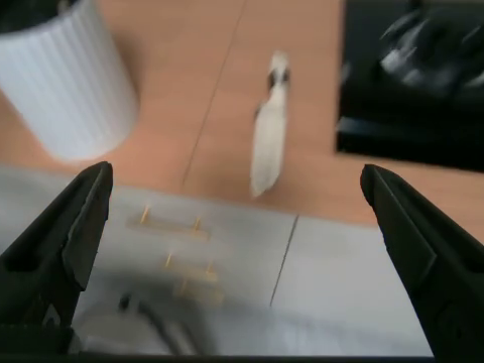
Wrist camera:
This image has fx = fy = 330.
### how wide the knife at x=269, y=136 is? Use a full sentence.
The real-world width of the knife at x=269, y=136 is close to 0.042 m.

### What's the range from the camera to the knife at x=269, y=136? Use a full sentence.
The knife at x=269, y=136 lies at roughly 0.432 m from the camera.

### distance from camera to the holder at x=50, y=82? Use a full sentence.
The distance from the camera to the holder at x=50, y=82 is 0.348 m.

